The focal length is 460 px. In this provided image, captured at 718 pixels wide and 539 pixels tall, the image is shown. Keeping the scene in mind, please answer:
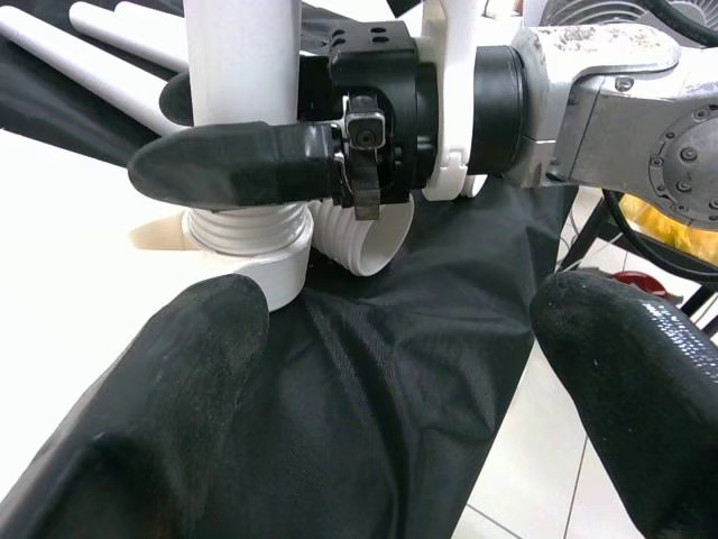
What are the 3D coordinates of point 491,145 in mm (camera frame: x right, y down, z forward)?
(44, -42, 157)

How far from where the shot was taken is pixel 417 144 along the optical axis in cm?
14.2

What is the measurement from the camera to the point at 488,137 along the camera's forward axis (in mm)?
154

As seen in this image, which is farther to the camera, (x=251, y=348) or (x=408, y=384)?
(x=408, y=384)

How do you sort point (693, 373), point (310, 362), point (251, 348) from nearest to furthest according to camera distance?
1. point (693, 373)
2. point (251, 348)
3. point (310, 362)

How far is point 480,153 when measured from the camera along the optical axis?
0.159 m

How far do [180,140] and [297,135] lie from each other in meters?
0.034

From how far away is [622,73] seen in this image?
146mm

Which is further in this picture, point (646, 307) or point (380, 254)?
point (380, 254)

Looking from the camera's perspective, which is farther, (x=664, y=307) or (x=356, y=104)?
(x=356, y=104)

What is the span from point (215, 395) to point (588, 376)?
0.064 meters

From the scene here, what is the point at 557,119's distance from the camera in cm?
14.9

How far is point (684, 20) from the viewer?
0.175m

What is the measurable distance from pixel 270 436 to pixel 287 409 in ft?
0.041

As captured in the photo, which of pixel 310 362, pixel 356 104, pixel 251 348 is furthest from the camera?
pixel 310 362

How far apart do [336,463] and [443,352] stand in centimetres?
7.7

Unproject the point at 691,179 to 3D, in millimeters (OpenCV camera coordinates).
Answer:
(110, -30, 153)

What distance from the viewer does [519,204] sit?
1.032 ft

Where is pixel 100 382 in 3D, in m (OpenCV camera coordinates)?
(-0.036, 0.015, 0.061)

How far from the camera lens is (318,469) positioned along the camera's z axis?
0.547 feet

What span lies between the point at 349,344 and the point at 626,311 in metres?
0.148

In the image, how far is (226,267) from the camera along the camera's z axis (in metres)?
0.179

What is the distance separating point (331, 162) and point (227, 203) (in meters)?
0.035
